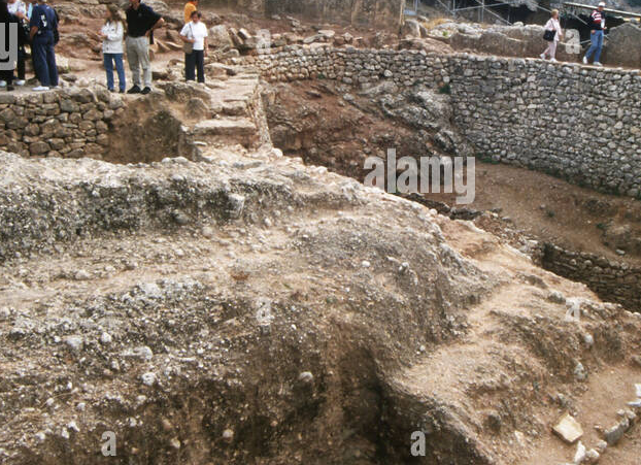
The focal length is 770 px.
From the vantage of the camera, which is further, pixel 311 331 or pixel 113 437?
pixel 311 331

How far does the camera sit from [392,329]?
571cm

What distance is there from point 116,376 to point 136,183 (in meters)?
1.90

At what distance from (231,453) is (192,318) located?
0.89 metres

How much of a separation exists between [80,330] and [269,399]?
124cm

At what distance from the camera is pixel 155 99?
9.20 metres

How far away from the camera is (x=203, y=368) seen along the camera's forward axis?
193 inches

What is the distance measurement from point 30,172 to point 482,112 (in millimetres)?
12093

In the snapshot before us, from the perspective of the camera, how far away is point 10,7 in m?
8.60

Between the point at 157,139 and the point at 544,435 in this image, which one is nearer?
the point at 544,435

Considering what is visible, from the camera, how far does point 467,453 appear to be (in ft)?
16.8

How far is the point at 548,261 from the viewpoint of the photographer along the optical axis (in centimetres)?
1368

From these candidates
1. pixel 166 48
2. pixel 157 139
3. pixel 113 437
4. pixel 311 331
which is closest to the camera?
pixel 113 437

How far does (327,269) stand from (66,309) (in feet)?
6.10

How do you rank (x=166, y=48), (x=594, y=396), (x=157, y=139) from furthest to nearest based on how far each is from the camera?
(x=166, y=48) > (x=157, y=139) > (x=594, y=396)

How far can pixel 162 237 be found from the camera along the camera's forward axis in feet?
19.6

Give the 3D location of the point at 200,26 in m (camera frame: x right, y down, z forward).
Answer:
(-1.53, -2.68, 10.31)

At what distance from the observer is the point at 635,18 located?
2315 centimetres

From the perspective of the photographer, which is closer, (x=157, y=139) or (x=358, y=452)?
(x=358, y=452)

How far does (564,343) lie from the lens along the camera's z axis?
692 centimetres

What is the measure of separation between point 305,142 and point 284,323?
10446mm

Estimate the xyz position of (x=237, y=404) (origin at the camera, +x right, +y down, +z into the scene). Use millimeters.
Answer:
(-508, 1084, 4989)

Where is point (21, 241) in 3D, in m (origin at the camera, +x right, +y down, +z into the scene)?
(-2.03, 0.06, 5.61)
